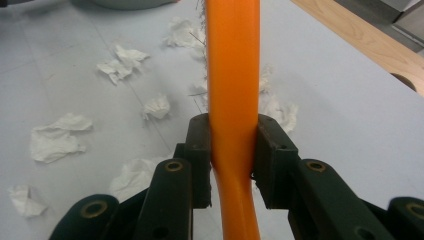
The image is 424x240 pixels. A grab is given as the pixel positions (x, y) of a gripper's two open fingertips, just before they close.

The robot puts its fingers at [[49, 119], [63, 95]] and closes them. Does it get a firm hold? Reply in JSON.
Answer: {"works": false, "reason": "misses"}

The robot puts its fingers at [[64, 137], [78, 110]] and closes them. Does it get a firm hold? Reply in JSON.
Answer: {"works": true}

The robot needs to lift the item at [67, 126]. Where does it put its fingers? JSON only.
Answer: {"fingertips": [[63, 140], [80, 108]]}

